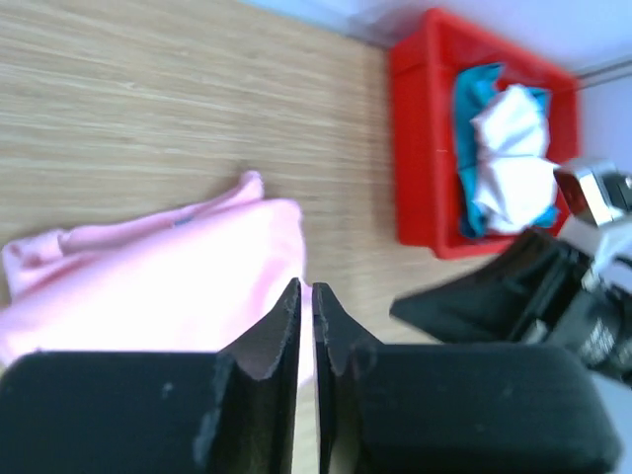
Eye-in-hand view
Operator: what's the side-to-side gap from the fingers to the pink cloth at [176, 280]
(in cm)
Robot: 10.7cm to the left
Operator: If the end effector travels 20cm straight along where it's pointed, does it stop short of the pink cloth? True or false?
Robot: False
